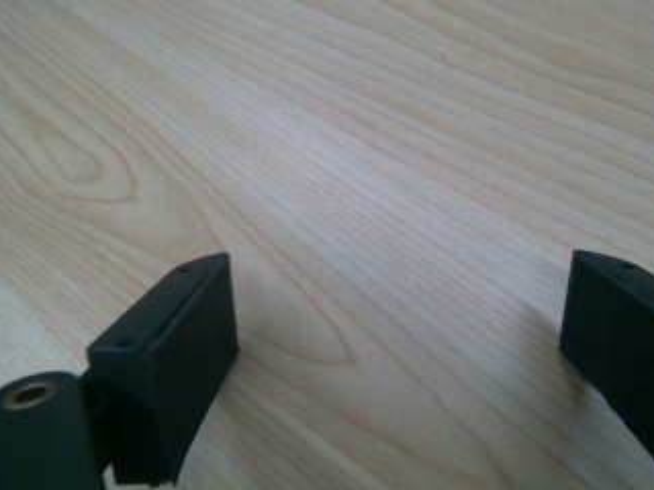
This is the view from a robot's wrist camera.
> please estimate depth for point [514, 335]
approximately 100 mm
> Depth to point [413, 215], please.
approximately 118 mm
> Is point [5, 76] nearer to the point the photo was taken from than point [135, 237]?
no
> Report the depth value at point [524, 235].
approximately 113 mm
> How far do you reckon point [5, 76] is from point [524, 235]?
approximately 173 mm
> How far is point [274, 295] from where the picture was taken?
approximately 110 mm
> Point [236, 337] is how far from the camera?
approximately 102 mm
